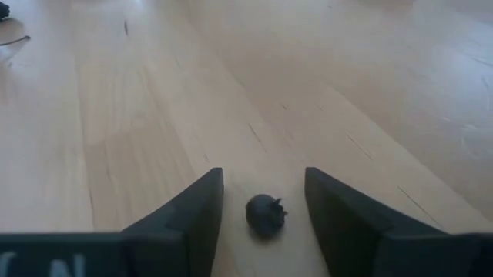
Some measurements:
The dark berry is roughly 1.5 centimeters across.
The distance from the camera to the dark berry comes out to 9.6 centimeters.
